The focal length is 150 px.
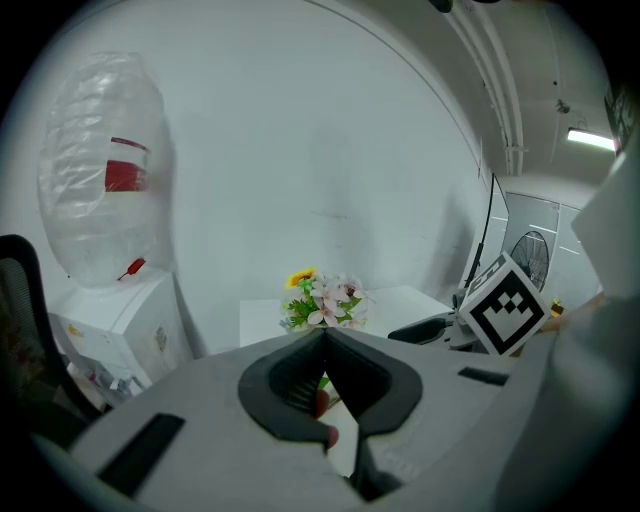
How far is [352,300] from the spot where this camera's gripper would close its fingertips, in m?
0.219

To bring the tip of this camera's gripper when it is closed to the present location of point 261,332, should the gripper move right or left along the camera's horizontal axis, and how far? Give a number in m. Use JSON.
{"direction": "left", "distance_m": 0.158}

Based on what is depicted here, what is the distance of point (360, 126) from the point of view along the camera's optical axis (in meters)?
0.491

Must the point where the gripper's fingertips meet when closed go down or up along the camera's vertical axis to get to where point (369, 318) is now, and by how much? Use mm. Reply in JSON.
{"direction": "down", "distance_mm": 167}

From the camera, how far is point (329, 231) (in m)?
0.571

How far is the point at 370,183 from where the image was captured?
23.14 inches

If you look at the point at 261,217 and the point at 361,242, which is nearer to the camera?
the point at 261,217

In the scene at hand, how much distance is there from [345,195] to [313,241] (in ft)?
0.712

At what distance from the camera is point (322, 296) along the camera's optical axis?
0.892 ft

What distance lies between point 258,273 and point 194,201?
305 millimetres

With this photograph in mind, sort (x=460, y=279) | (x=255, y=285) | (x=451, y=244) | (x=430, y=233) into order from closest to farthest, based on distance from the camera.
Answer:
(x=255, y=285), (x=430, y=233), (x=451, y=244), (x=460, y=279)

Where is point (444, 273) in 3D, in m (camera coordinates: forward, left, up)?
(1.273, -1.239, -0.189)

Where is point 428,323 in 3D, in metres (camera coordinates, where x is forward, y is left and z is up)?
(0.189, -0.161, -0.104)

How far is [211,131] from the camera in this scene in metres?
0.306

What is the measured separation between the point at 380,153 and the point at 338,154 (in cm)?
22.3

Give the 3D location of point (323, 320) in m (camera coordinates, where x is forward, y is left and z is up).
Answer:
(0.266, -0.004, -0.122)

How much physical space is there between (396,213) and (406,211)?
89 millimetres

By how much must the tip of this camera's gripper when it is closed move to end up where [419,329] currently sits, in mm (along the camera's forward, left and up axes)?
(86, -144, -63)

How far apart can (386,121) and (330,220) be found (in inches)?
21.77

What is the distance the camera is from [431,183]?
0.786 metres

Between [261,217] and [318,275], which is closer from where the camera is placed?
[318,275]

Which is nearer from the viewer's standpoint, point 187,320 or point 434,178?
point 187,320

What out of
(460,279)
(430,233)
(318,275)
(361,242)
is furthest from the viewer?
(460,279)

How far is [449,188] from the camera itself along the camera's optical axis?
91.6cm

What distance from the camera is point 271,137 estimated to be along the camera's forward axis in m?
0.387

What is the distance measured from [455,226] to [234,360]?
1.709 m

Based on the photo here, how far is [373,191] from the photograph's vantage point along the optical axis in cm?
60.6
